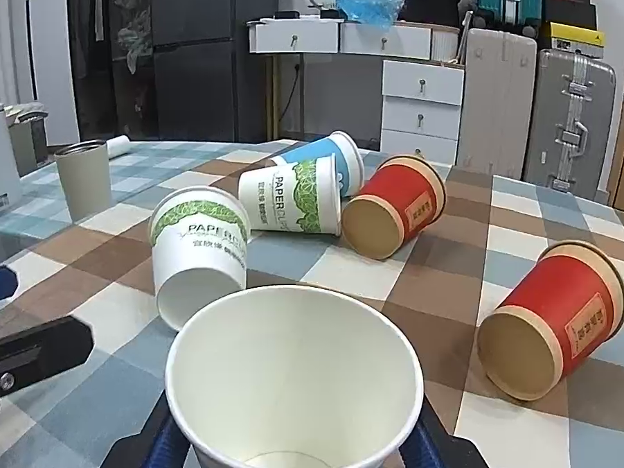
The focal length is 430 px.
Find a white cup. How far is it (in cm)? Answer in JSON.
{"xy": [198, 227], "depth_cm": 25.3}
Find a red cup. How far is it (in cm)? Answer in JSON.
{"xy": [568, 306], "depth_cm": 18.9}
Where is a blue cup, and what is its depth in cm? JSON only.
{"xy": [291, 387], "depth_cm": 15.1}
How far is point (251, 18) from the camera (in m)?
1.759
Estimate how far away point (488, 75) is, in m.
1.416
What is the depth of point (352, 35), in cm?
154.0
